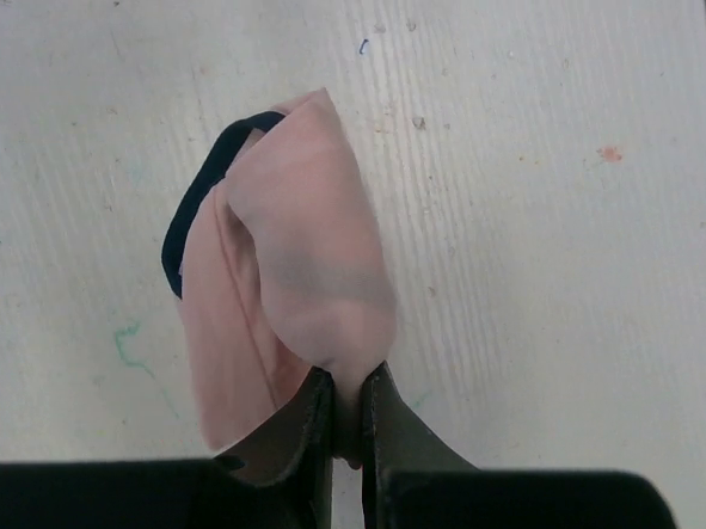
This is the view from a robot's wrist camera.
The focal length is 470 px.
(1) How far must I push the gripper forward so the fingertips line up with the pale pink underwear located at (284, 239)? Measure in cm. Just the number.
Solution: 1.5
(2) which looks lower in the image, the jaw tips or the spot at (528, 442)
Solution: the spot at (528, 442)
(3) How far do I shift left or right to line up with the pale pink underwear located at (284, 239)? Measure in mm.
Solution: 18 to the left
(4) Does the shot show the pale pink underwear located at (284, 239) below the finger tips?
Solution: no
